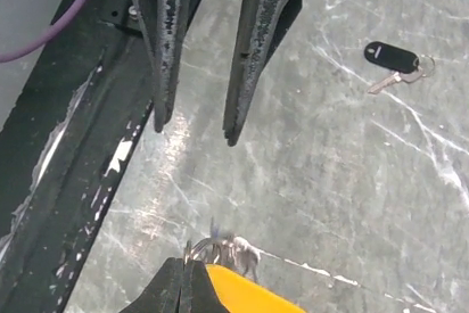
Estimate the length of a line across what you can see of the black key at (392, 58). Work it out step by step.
True span ~ 4.8 cm
Edge pixels: (364, 49), (416, 66)
Span in pixels = sqrt((416 - 364)**2 + (66 - 49)**2) = 55 px
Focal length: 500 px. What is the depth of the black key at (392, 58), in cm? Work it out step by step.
Depth = focal length * true span / span in pixels = 500 * 4.8 / 55 = 43.6 cm
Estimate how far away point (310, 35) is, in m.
0.46
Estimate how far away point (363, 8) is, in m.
0.46
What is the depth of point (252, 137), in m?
0.43
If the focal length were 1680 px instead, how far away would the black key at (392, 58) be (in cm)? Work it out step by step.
Depth = focal length * true span / span in pixels = 1680 * 4.8 / 55 = 146.6 cm
